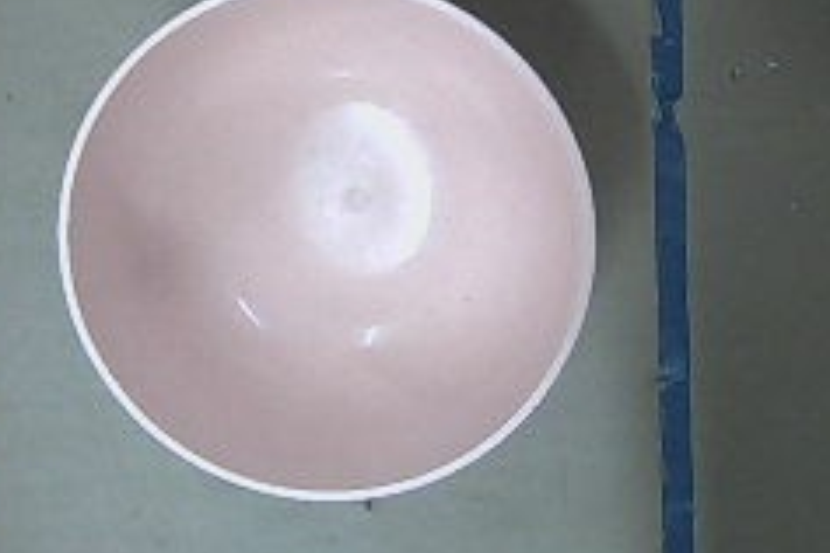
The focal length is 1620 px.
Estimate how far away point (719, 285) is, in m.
0.521
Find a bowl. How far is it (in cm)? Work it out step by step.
Position in the image: (327, 218)
Endpoints: (61, 236), (593, 236)
Size in pixels = 593 - 61 = 532 px
Physical size ≈ 15.4 cm
Depth = focal length · physical size / size in pixels = 1620 · 15.4 / 532 = 46.9 cm
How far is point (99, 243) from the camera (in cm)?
47.8
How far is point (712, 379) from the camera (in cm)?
52.5
